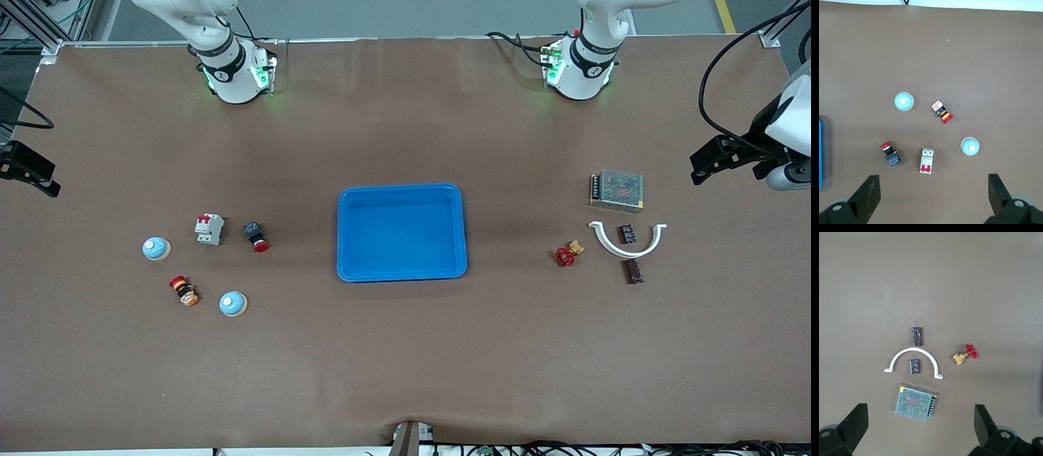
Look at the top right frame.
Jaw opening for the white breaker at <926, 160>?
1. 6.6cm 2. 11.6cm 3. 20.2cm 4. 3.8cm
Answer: 4.
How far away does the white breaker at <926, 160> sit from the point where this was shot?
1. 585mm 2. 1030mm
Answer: 1.
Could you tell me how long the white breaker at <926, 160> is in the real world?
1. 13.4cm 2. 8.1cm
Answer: 2.
